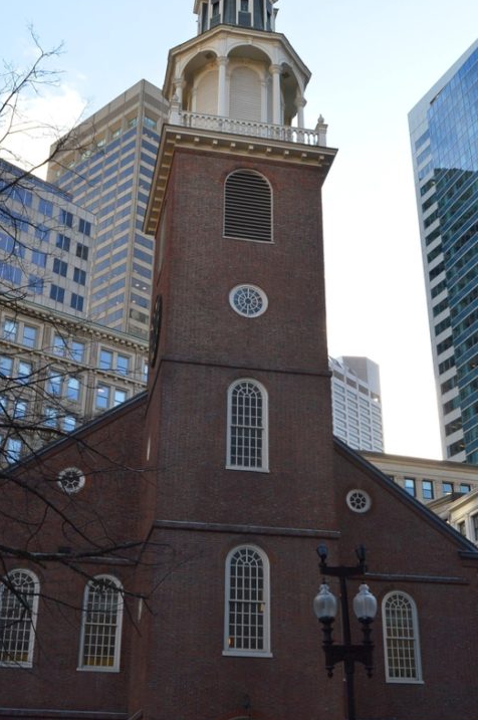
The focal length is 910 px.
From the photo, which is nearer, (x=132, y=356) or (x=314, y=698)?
(x=314, y=698)

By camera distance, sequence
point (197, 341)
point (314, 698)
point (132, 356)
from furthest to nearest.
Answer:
point (132, 356) > point (197, 341) > point (314, 698)

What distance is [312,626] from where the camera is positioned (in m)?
24.2

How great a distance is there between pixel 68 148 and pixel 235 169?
20525 mm

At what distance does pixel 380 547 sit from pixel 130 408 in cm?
948

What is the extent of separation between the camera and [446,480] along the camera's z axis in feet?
248

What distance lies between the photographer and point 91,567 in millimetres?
27507

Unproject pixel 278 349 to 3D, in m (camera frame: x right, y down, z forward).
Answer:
(1.22, -0.31, 28.08)

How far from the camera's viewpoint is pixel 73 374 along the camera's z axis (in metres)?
10.1

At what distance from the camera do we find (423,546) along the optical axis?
29846 millimetres

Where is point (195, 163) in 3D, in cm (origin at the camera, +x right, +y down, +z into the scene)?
(-146, -655, 3048)

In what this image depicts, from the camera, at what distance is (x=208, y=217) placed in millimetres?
29697

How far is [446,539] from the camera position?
30.0 metres

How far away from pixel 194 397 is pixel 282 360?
10.4ft

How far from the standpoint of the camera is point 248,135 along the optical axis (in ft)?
102

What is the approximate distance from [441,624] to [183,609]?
926cm

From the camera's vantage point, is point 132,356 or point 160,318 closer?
point 160,318

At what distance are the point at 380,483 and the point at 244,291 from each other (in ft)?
26.2

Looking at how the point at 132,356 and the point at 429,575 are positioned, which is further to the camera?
the point at 132,356

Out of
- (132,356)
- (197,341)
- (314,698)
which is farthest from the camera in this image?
(132,356)

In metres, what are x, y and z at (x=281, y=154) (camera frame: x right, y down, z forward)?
(1.45, -6.99, 31.21)

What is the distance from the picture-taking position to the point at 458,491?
2953 inches

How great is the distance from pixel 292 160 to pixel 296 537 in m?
13.2
